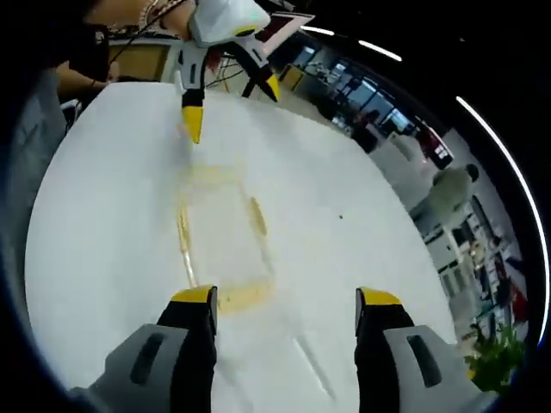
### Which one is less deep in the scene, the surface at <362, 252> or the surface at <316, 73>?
The surface at <362, 252>.

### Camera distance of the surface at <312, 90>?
14.3 ft.

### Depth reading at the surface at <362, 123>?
13.6 ft.

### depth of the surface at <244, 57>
0.6 ft.

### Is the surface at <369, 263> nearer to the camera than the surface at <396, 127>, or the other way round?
The surface at <369, 263>.

